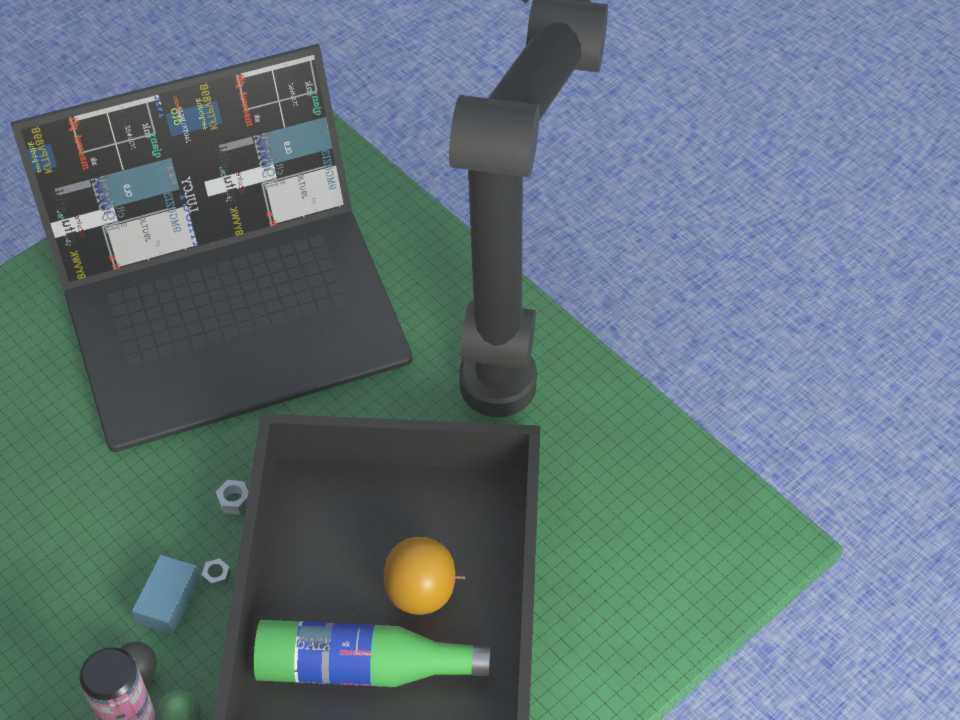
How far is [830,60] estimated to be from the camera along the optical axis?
10.166ft

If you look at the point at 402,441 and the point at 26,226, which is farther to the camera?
the point at 26,226

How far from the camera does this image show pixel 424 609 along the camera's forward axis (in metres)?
1.672

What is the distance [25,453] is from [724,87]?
1669 mm

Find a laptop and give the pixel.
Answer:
[209, 246]

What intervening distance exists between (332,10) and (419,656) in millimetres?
1838

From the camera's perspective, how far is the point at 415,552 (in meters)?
1.667

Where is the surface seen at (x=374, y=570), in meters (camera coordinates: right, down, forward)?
(-0.111, 0.222, 1.743)

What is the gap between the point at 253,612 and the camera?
5.607 ft

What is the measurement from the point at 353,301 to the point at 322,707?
0.504 metres

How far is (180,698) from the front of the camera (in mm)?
1618

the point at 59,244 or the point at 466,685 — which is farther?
the point at 59,244

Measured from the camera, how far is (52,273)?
1980mm

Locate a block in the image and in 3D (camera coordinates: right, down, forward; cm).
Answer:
(166,594), at (-32.2, 24.1, 169.7)

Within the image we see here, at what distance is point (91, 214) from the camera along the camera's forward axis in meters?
1.911

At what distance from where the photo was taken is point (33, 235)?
2856 mm

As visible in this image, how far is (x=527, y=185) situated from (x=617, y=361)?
1066 mm

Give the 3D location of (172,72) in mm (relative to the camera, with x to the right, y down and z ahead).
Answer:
(-573, -536, 3084)

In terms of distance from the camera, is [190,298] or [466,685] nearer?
[466,685]
